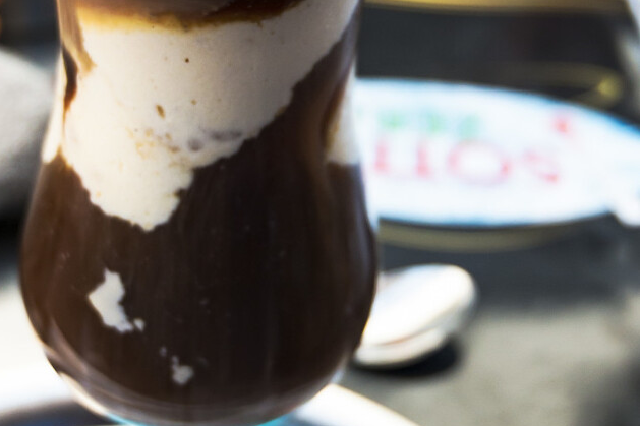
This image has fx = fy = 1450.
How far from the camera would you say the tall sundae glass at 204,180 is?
approx. 26.9 centimeters
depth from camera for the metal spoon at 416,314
approx. 35.5 centimeters
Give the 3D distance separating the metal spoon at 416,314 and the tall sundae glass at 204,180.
approx. 11.0 centimeters
